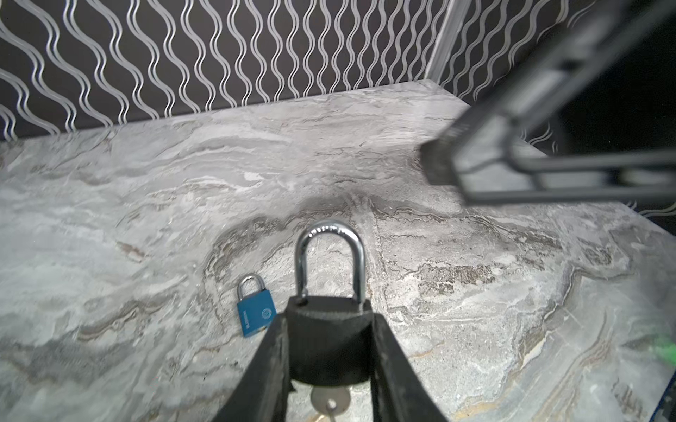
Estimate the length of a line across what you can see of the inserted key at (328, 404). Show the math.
Actual span ~ 1.5 cm
Opposite edges: (311, 404), (349, 404)
Apparent span = 349 - 311 = 38 px
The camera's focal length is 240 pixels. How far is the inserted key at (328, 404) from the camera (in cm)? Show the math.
Depth = focal length * actual span / apparent span = 240 * 1.5 / 38 = 9.5 cm
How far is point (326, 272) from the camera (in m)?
0.31
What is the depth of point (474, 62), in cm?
69.6
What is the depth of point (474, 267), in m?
0.34
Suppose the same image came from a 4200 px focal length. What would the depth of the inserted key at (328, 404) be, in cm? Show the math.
Depth = focal length * actual span / apparent span = 4200 * 1.5 / 38 = 165.8 cm
